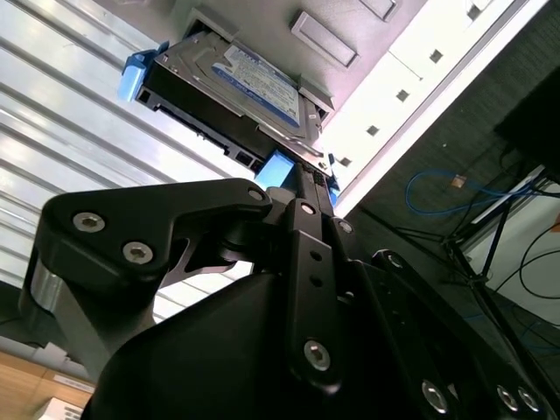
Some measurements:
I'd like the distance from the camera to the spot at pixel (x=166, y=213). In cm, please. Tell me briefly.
Roughly 8.9cm.
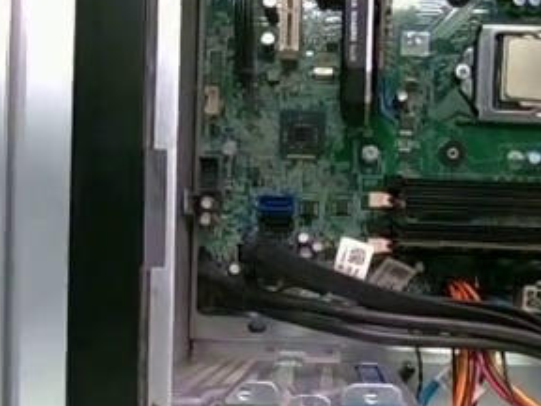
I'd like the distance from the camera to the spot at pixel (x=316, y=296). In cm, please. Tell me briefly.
Roughly 29.5cm.
